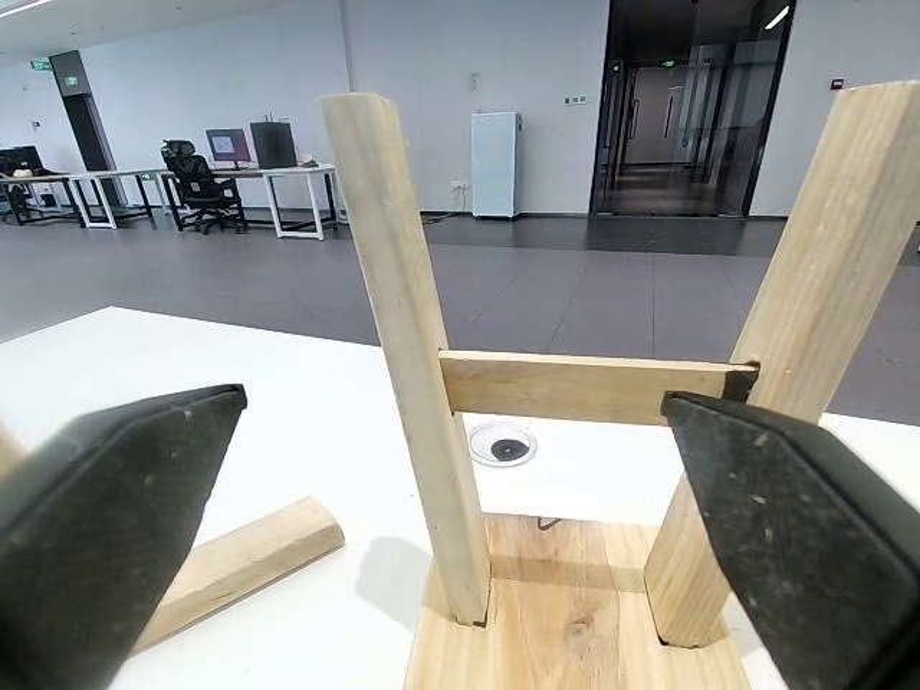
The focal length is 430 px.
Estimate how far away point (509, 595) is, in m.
0.210
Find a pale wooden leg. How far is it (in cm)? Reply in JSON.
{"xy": [362, 121], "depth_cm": 13.8}
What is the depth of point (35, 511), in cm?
4.8
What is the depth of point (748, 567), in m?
0.070
